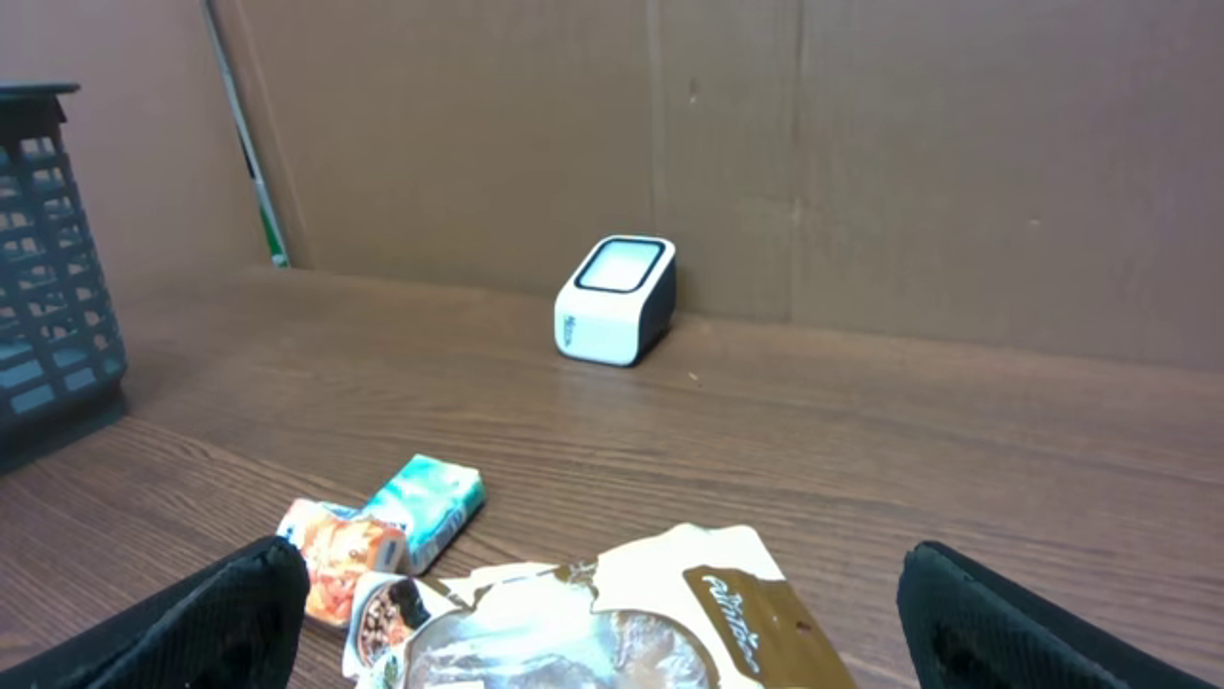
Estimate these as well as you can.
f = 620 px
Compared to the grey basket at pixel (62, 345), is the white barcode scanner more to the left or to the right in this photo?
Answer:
Right
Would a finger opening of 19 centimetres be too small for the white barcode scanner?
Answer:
No
